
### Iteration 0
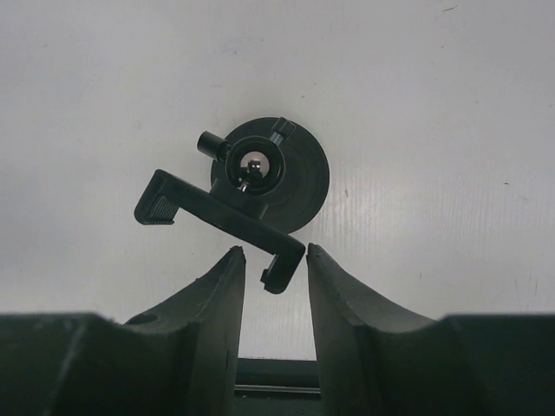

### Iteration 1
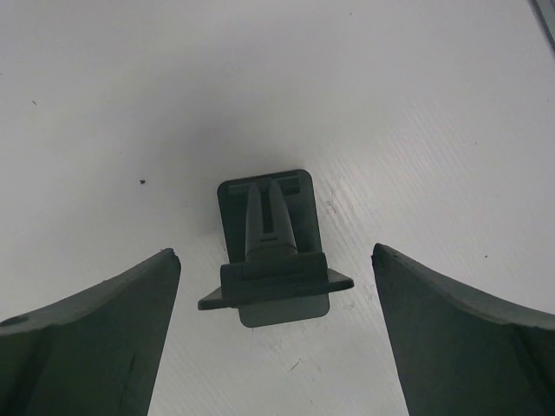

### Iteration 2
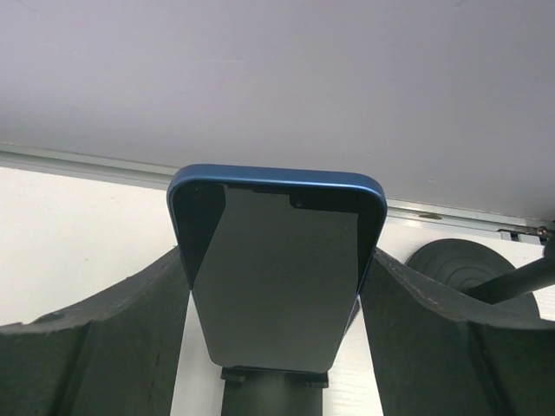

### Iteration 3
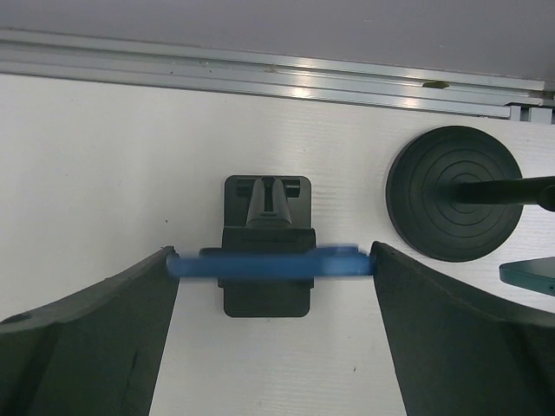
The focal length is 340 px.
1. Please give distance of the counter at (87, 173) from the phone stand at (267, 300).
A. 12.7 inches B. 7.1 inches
B. 7.1 inches
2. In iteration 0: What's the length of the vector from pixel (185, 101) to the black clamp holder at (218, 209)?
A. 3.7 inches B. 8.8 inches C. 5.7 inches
B. 8.8 inches
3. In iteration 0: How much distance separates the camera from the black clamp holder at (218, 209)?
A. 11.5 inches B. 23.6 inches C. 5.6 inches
C. 5.6 inches
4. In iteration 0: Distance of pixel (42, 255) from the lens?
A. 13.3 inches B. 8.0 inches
A. 13.3 inches
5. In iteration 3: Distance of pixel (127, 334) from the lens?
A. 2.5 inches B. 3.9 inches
B. 3.9 inches
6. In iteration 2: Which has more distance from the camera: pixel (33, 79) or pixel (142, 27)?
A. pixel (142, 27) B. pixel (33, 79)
B. pixel (33, 79)
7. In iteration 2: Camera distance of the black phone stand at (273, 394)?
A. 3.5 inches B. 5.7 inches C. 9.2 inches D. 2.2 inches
C. 9.2 inches
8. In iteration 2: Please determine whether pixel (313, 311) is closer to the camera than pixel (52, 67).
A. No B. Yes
B. Yes
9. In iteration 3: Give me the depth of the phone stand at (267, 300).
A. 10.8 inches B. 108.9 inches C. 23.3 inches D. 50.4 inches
A. 10.8 inches
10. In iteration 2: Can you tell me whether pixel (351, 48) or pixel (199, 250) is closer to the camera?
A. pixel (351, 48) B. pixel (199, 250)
B. pixel (199, 250)
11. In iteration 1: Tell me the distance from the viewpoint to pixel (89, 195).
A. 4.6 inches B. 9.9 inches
B. 9.9 inches
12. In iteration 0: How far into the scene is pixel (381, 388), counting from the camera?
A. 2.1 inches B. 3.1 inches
A. 2.1 inches
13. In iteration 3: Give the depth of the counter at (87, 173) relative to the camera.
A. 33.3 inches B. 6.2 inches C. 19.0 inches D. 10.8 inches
D. 10.8 inches
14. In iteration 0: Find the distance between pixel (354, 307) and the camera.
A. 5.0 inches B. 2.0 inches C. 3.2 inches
C. 3.2 inches
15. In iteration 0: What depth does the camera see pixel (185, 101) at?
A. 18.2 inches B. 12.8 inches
B. 12.8 inches
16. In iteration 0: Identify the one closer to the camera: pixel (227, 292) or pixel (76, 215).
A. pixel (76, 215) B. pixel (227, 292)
B. pixel (227, 292)
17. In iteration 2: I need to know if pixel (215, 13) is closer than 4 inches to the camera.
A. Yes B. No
B. No
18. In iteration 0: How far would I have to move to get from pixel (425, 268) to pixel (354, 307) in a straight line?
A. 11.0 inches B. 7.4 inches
A. 11.0 inches
